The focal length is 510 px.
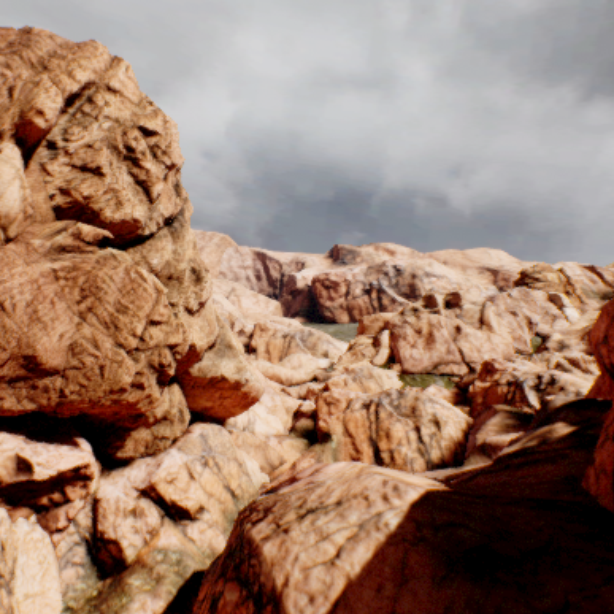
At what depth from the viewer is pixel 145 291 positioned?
2713 cm

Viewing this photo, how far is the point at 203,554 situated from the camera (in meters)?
29.3

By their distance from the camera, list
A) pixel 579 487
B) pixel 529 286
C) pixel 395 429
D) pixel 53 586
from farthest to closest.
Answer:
pixel 529 286
pixel 395 429
pixel 53 586
pixel 579 487

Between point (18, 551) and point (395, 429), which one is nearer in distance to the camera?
point (18, 551)

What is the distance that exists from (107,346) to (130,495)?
10.1 metres

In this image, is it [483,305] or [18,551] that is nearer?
[18,551]

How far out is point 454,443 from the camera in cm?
4052

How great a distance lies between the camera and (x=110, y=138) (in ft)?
96.2

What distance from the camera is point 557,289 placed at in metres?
67.1

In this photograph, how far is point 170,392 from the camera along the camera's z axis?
3340cm

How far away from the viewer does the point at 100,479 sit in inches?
1253

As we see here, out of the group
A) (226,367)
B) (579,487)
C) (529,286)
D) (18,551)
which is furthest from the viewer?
(529,286)

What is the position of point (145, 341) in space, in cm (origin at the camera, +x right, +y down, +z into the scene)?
(-913, 189, 2787)

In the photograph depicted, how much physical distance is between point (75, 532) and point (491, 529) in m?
25.5

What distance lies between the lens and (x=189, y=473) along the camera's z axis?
31.5 meters

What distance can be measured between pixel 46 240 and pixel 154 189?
25.7 ft

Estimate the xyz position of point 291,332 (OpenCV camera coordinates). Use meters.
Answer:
(-2.77, 3.63, 78.00)

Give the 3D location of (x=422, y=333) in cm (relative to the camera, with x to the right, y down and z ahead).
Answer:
(1197, 264, 5568)

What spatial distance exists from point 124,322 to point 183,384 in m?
9.61

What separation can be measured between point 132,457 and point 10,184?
18750mm

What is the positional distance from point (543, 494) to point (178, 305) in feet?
73.6

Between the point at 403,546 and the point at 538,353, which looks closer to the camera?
the point at 403,546

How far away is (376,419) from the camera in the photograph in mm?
41102
